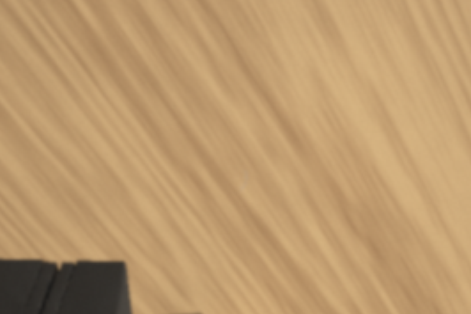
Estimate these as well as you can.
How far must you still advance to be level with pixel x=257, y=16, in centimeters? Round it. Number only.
6
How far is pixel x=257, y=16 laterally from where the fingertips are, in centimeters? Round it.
right by 3
